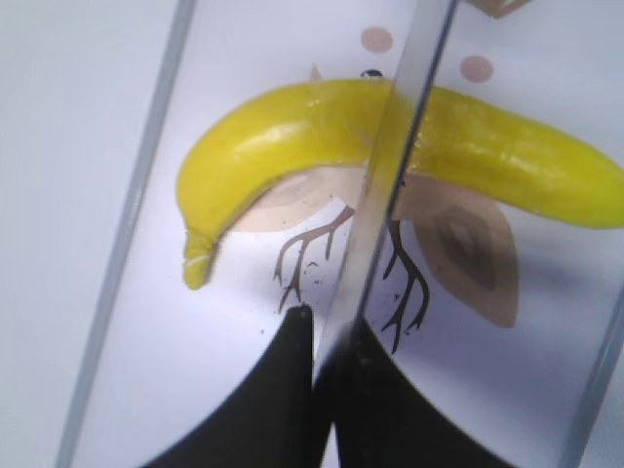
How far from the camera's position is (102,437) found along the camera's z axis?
0.773ft

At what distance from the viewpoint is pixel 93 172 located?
0.226 metres

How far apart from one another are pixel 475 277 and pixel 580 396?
68 mm

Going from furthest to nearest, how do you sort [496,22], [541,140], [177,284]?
[177,284] → [496,22] → [541,140]

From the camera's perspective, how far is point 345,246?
210 millimetres

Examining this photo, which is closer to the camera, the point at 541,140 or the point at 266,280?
the point at 541,140

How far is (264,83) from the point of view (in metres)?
0.209

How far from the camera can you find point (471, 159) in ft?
0.564

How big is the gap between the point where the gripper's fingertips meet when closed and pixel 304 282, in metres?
0.095

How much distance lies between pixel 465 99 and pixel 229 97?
100mm

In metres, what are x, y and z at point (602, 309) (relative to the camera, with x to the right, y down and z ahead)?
(0.120, 0.037, 0.201)

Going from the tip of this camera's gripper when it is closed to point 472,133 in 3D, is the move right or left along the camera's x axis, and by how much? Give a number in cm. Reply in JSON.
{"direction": "right", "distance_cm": 5.4}

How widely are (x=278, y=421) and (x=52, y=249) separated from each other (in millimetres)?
203

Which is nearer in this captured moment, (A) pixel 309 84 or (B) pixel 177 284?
(A) pixel 309 84

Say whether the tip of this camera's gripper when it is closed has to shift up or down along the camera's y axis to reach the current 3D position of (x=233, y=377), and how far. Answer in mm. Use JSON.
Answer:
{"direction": "down", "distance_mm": 41}

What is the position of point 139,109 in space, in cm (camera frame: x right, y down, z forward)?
(-7.9, -5.0, 21.9)

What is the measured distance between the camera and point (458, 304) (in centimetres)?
20.8

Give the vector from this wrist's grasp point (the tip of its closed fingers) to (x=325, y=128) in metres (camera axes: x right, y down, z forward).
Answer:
(0.002, -0.066, 0.055)

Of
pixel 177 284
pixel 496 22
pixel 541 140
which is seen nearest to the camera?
pixel 541 140

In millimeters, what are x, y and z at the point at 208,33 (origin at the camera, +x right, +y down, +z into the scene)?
(-46, -81, 209)

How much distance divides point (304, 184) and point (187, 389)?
0.367 ft

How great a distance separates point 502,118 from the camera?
0.172 meters

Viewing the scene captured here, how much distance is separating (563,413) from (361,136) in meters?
0.149

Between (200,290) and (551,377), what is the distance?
0.159m

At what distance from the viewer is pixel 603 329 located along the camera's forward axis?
202mm

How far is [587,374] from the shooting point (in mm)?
205

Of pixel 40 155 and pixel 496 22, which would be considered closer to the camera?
pixel 496 22
